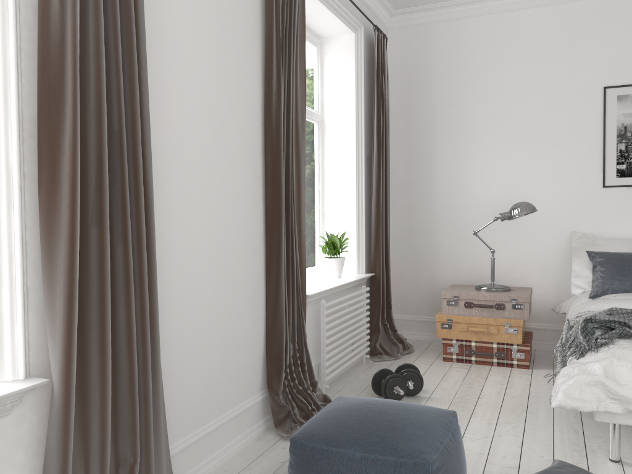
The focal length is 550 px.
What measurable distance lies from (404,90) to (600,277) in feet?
7.70

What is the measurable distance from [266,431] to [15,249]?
179cm

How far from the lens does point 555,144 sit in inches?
180

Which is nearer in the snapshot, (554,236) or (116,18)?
(116,18)

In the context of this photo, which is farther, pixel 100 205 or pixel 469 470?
pixel 469 470

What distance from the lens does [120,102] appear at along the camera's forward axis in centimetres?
175

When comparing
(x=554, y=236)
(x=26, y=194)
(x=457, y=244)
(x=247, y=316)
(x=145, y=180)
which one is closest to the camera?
(x=26, y=194)

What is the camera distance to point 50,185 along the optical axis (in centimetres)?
158

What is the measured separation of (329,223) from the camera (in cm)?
452

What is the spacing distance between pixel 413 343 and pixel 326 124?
6.86 ft

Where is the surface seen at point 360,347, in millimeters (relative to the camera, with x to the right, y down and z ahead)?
(336, 833, 4114)

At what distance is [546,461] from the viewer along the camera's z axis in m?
2.54

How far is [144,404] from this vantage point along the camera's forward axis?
1.81 meters

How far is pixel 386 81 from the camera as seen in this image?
464cm

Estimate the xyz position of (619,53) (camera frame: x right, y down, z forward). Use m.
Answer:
(2.42, -1.47, 4.37)

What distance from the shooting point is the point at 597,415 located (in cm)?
248

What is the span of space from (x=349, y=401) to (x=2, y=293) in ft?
4.29

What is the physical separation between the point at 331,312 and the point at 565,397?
5.05ft

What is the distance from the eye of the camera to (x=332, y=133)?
448cm

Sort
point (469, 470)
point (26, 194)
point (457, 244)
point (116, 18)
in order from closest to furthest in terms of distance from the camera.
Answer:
point (26, 194) < point (116, 18) < point (469, 470) < point (457, 244)

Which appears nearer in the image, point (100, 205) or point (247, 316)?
point (100, 205)

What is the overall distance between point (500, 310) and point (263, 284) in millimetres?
2071

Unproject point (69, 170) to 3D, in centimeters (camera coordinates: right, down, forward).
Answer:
(-71, -19, 158)
